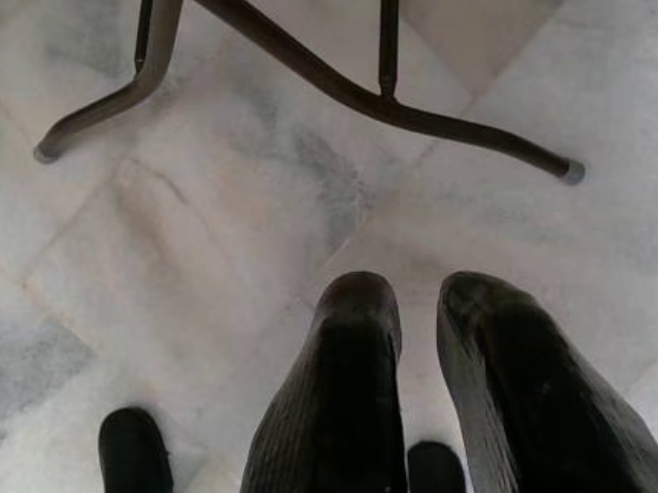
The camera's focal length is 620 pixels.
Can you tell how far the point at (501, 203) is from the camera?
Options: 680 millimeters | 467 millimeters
680 millimeters

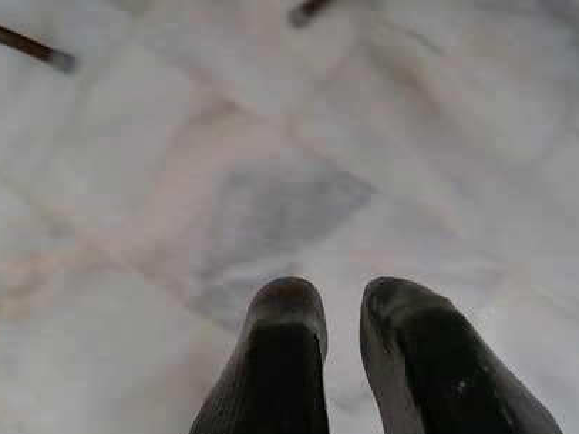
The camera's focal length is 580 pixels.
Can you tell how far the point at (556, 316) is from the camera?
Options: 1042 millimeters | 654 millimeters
654 millimeters

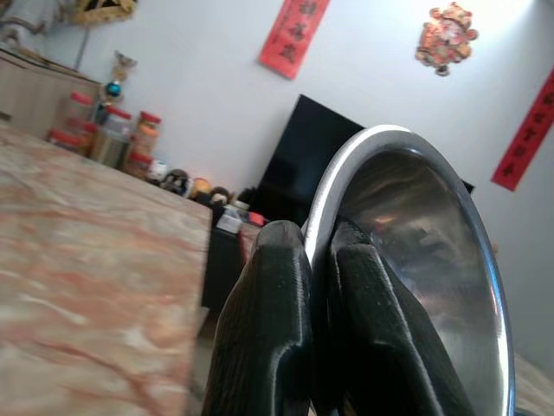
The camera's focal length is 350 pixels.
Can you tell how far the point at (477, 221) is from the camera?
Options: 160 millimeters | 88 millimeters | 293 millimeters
160 millimeters

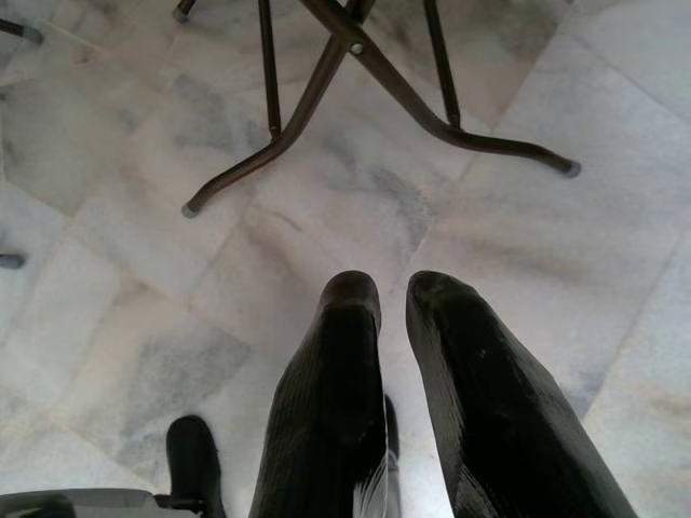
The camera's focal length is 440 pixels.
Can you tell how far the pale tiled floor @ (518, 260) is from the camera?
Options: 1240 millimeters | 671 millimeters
671 millimeters

